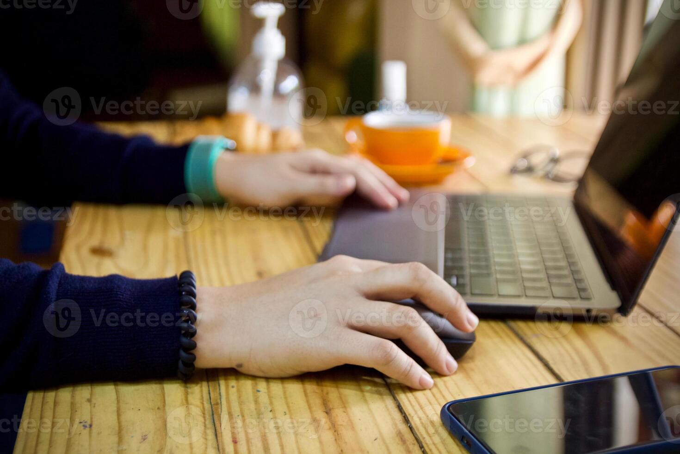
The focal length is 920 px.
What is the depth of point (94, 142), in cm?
97.5
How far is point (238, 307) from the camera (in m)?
0.667
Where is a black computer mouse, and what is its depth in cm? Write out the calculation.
Pixel: (442, 331)
Edge pixels: (398, 303), (469, 348)
Size in the image = √((469 - 398)² + (348 - 303)²) = 84 px
Actual size ≈ 5.9 cm
Depth = focal length · actual size / size in the image = 920 · 5.9 / 84 = 64.6 cm
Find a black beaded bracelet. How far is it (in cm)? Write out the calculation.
Pixel: (186, 325)
Edge pixels: (186, 380), (188, 271)
Size in the image = √((188 - 186)² + (380 - 271)²) = 109 px
Actual size ≈ 7.6 cm
Depth = focal length · actual size / size in the image = 920 · 7.6 / 109 = 64.1 cm
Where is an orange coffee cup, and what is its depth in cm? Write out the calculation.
Pixel: (400, 137)
Edge pixels: (345, 134), (449, 138)
Size in the image = √((449 - 345)² + (138 - 134)²) = 104 px
Actual size ≈ 11.5 cm
Depth = focal length · actual size / size in the image = 920 · 11.5 / 104 = 101.7 cm
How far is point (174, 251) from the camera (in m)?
0.825
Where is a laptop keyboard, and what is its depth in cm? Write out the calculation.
Pixel: (510, 249)
Edge pixels: (447, 228), (587, 280)
Size in the image = √((587 - 447)² + (280 - 228)²) = 149 px
Actual size ≈ 12.6 cm
Depth = focal length · actual size / size in the image = 920 · 12.6 / 149 = 77.8 cm
